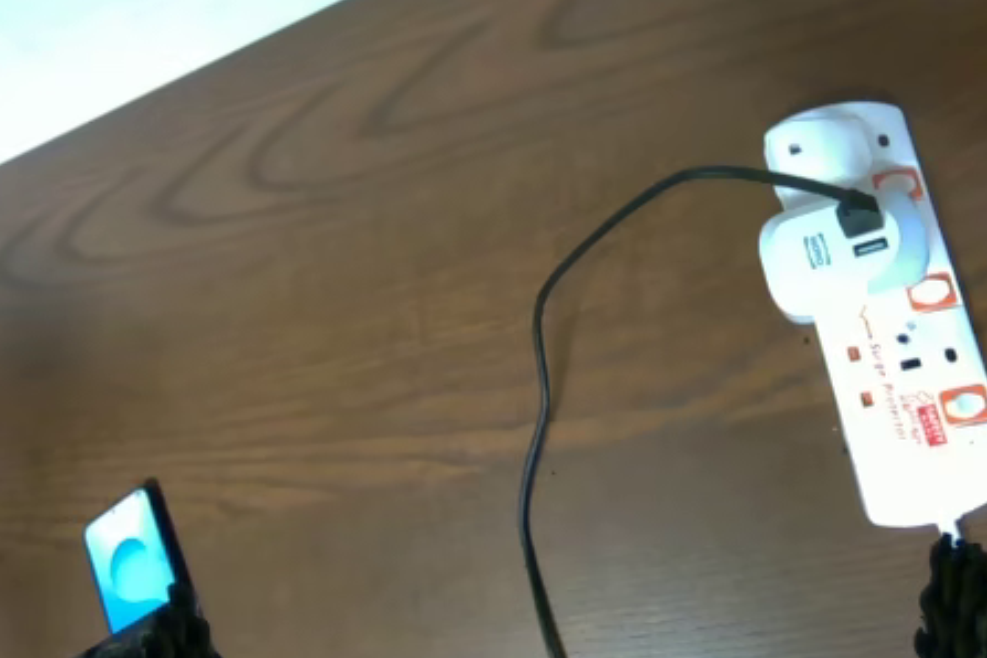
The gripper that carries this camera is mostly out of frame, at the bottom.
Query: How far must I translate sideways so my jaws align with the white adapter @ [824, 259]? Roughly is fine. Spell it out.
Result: Right by five inches
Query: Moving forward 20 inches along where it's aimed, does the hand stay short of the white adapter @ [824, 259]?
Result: Nope
